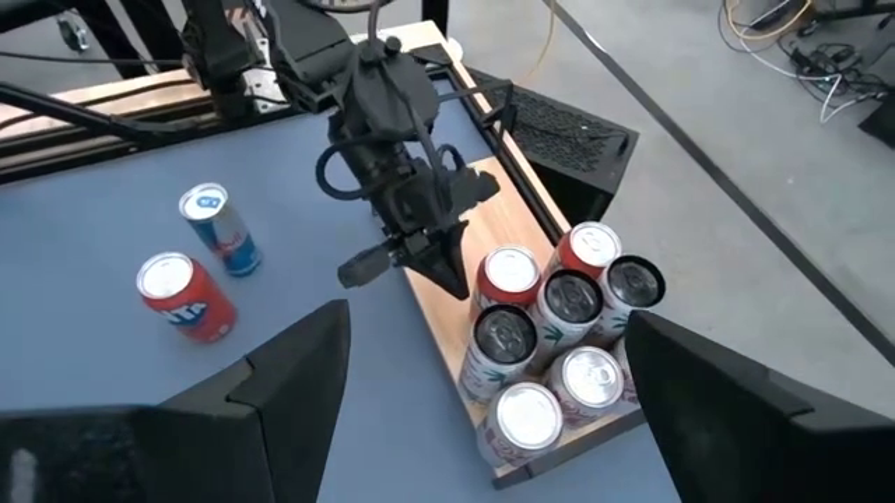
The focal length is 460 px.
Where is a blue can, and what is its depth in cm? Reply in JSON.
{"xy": [210, 214], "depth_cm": 50.3}
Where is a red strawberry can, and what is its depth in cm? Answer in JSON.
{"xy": [508, 277], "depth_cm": 42.7}
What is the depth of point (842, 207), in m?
1.97
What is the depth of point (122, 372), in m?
0.55
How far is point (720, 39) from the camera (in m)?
2.67
